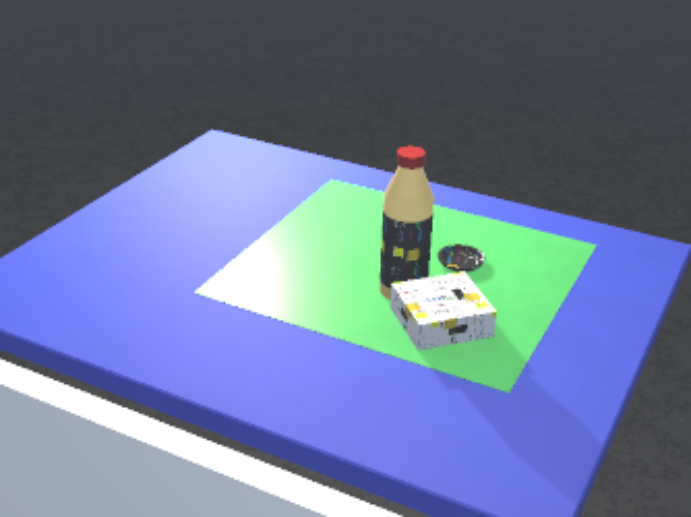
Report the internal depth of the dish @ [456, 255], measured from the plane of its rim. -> 0.8cm.
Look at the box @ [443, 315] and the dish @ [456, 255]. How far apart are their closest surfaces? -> 4.4cm.
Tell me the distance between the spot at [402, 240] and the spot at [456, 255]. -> 14.8cm.
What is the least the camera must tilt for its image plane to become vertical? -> 31°.
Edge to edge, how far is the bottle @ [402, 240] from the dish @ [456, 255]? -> 3.7cm.
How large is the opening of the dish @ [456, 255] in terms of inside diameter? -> 4.9cm.
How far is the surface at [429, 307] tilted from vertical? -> 90°.
